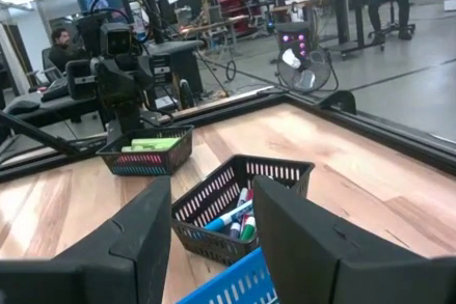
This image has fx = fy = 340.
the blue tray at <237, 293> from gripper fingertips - 18.4 cm.
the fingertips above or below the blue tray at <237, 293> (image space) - Above.
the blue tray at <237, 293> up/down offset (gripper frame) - Down 15.0 cm.
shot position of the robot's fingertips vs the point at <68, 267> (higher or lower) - Higher.
